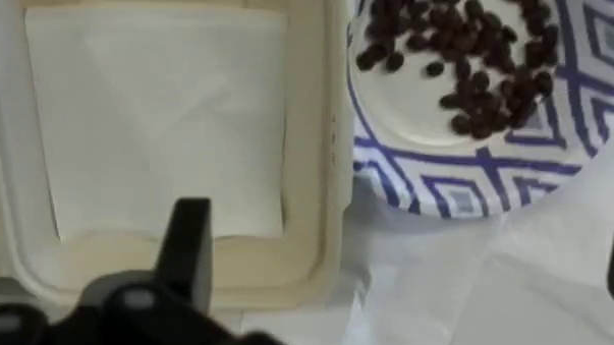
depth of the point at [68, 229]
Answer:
37.3 centimetres
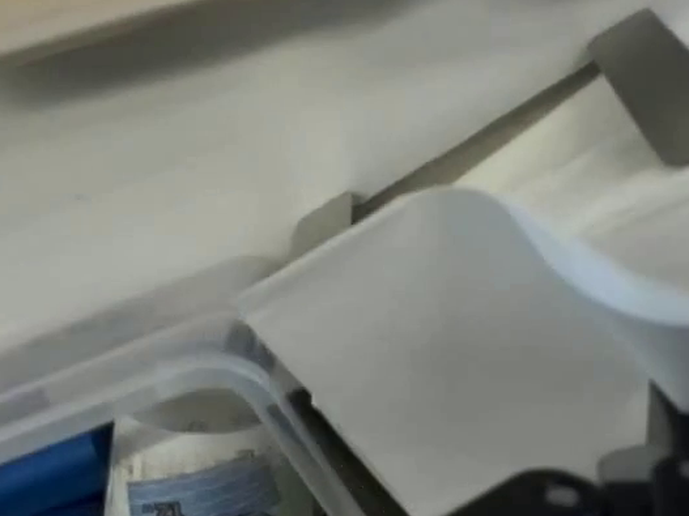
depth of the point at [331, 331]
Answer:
18.1 centimetres
